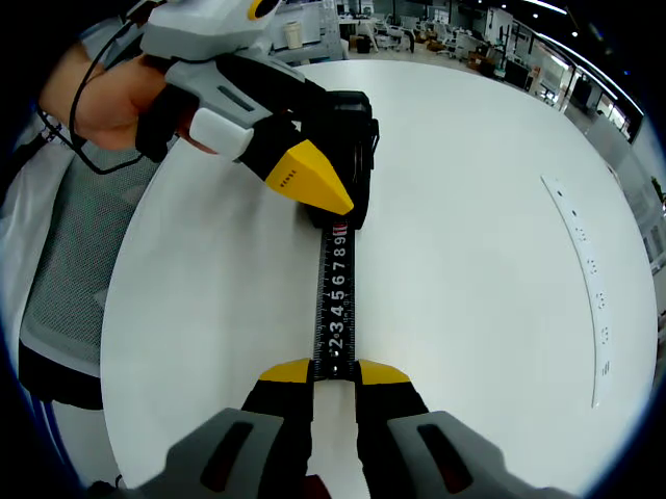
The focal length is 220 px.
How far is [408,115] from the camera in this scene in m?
0.24

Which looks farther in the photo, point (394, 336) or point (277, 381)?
point (394, 336)

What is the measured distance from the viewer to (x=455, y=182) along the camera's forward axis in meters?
0.18

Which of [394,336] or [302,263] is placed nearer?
[394,336]

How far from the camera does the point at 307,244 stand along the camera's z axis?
166mm

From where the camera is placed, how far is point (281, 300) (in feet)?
0.49

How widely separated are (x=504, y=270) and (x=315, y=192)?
0.16m

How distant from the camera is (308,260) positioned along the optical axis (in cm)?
16.0

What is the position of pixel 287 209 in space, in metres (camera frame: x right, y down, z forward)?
(-0.042, -0.041, 0.183)

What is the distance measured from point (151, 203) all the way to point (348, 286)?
29.7 centimetres

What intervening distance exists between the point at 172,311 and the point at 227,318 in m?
0.06

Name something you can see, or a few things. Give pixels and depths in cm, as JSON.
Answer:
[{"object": "case", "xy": [348, 126], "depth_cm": 10.9}, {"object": "blade", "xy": [337, 301], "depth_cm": 12.6}]

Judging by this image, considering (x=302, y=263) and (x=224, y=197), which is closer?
(x=302, y=263)

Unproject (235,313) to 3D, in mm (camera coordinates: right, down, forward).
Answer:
(-75, 42, 147)

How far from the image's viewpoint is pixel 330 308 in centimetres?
12.5

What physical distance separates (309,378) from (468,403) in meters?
0.11

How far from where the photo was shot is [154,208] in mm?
214

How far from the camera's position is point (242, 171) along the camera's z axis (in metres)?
0.21
